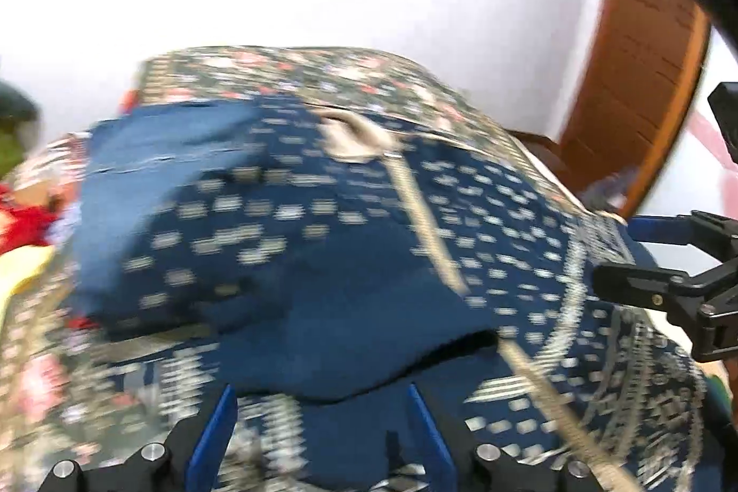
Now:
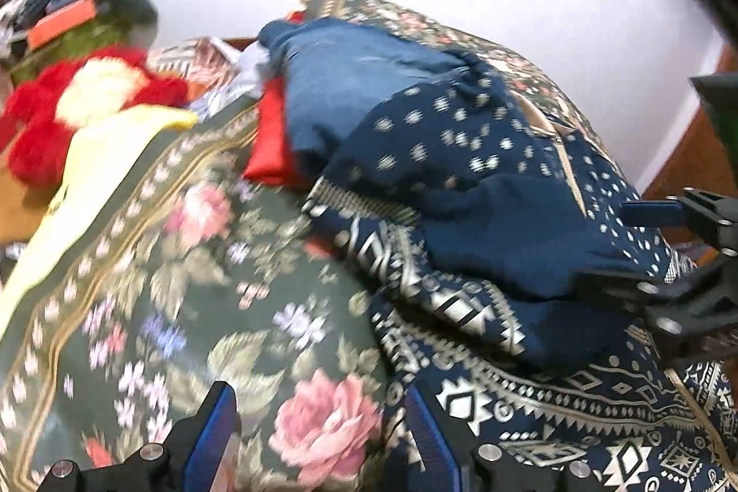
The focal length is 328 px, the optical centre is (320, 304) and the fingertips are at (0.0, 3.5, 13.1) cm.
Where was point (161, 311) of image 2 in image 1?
[34, 480]
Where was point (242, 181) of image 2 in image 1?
[77, 332]
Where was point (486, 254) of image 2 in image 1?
[263, 368]
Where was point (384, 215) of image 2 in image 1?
[184, 339]
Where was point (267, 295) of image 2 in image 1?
[100, 449]
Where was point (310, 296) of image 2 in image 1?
[127, 444]
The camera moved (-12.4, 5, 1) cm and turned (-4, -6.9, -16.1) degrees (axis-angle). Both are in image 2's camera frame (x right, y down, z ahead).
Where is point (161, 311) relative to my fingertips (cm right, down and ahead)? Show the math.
Match in image 1: (34, 480)
Lens distortion: too large to triangulate
Estimated depth ≈ 15.4 cm
Right of the camera ≈ -8.2 cm
Down from the camera ≈ 0.4 cm
Offset = (right, down, depth) − fingertips = (-8.2, 0.4, 15.4) − (0.0, 3.5, 13.1) = (-8.2, -3.1, 2.3) cm
Between the fingers? no
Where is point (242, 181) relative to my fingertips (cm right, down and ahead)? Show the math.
Match in image 1: (77, 332)
Lens distortion: too large to triangulate
Estimated depth ≈ 24.3 cm
Right of the camera ≈ -6.2 cm
Down from the camera ≈ -9.8 cm
Offset = (right, down, depth) − fingertips = (-6.2, -9.8, 24.3) − (0.0, 3.5, 13.1) = (-6.2, -13.3, 11.2) cm
Between the fingers? no
